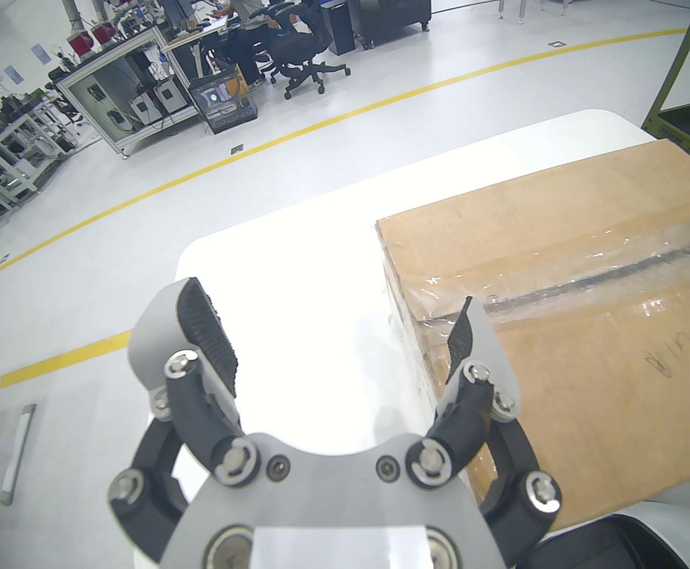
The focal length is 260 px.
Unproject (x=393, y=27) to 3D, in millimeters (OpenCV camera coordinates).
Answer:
(636, -2865, 2651)

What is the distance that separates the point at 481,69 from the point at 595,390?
9.117 feet

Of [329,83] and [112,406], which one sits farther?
[329,83]

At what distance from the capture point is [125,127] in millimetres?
2525

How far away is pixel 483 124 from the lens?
1.561 meters

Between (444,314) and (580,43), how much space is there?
3.471 metres

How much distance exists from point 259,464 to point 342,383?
292 millimetres

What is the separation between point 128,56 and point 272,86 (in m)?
1.470

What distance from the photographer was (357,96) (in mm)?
2151

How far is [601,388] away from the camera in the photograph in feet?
0.483

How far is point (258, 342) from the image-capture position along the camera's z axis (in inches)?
15.80

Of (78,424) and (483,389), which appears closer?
(483,389)

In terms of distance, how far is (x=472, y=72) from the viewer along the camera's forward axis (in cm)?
195.6

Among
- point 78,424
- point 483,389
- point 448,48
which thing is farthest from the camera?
point 448,48

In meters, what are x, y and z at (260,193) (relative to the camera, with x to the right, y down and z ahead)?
(-0.504, -0.626, 1.702)

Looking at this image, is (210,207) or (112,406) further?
(210,207)

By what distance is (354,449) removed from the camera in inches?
11.61

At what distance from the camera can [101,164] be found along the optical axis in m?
2.803

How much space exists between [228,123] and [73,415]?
250.3 cm

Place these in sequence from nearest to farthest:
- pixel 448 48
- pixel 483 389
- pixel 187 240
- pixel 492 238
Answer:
pixel 483 389, pixel 492 238, pixel 187 240, pixel 448 48

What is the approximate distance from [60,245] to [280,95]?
2460mm

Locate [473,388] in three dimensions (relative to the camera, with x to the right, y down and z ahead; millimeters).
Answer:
(45, 33, 82)

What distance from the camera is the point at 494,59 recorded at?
2018mm
